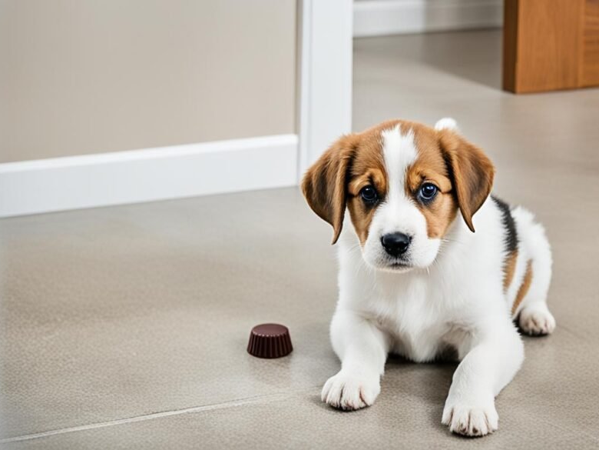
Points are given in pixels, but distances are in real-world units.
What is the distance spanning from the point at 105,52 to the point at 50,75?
0.57 feet

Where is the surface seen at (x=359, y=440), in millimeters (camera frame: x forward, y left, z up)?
(1654, -95, -345)

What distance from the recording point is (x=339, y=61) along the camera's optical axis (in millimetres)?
3255

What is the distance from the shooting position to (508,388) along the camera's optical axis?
1.86m

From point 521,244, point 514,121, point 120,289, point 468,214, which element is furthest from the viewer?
point 514,121

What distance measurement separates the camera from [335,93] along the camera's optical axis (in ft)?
10.8

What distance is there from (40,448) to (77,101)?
1.57 metres

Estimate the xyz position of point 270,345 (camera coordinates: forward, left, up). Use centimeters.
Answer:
(201, 6, -23)

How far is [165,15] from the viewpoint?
3.04 m

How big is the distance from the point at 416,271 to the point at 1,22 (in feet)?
5.33

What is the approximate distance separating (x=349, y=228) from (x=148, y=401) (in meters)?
0.47

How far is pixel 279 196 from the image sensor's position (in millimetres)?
3193

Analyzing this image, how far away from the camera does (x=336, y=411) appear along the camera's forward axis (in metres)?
1.76

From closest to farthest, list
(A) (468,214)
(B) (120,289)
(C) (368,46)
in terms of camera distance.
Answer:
1. (A) (468,214)
2. (B) (120,289)
3. (C) (368,46)

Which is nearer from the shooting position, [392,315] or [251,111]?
[392,315]

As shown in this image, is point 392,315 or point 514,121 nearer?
point 392,315

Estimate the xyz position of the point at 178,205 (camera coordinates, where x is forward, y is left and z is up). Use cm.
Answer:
(310, 36, 6)

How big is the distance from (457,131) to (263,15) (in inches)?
57.2

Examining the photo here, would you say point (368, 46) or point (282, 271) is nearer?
point (282, 271)

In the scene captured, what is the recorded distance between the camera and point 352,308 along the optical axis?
187cm

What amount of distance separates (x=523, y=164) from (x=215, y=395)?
194 cm

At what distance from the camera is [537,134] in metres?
3.88

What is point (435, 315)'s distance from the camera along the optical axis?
5.90ft
